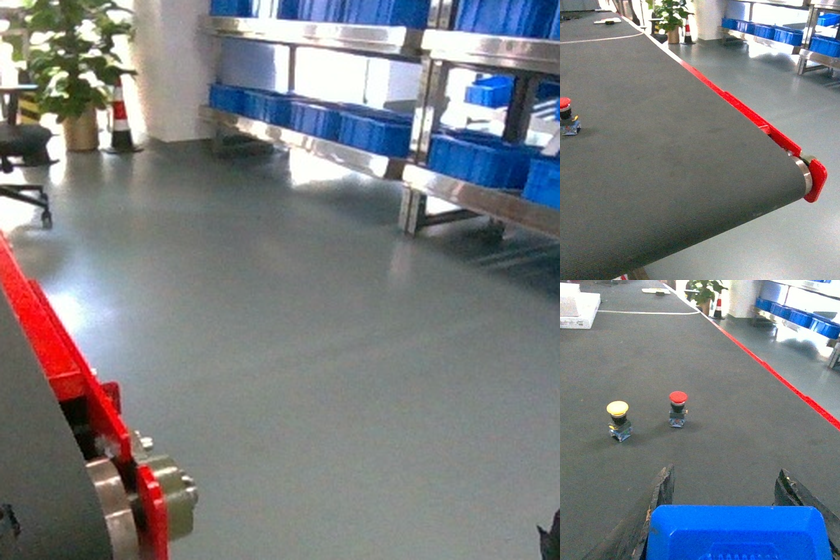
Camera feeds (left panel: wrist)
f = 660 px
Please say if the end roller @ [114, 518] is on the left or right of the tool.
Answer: Left!
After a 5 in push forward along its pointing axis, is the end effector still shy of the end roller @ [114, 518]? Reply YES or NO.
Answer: YES.
